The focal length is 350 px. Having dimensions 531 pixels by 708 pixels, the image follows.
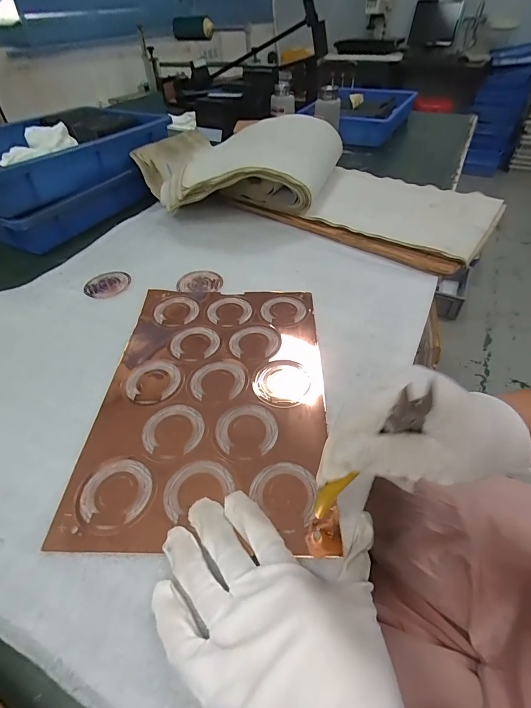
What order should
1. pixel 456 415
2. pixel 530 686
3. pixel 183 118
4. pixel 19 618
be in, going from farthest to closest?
pixel 183 118, pixel 530 686, pixel 19 618, pixel 456 415

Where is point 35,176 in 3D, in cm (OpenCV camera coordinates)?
(-31.1, -24.0, 47.8)

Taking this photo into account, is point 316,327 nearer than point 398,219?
Yes

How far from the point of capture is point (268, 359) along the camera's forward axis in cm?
36.7

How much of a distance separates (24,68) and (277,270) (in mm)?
1644

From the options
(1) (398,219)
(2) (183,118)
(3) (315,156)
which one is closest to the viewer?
(1) (398,219)

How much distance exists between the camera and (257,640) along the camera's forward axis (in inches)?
7.36

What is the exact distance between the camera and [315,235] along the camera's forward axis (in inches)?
21.35

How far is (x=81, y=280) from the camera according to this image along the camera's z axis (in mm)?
478

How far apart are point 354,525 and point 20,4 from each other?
2.175 m

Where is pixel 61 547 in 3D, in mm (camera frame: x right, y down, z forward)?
(-143, 135, 247)

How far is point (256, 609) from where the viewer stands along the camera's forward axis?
197 mm

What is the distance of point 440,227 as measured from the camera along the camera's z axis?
1.683 ft

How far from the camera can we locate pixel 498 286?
63.81 inches

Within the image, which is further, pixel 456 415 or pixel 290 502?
pixel 290 502

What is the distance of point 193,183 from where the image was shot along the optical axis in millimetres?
526

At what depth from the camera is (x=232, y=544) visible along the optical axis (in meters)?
0.232

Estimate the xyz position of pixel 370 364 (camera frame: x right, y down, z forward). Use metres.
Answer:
(0.108, 0.011, 0.365)

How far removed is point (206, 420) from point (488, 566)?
0.328 m

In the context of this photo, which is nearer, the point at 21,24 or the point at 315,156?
the point at 315,156

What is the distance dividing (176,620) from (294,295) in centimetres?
34.2

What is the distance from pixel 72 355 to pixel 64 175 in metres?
0.315

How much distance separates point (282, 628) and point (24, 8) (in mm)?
2208
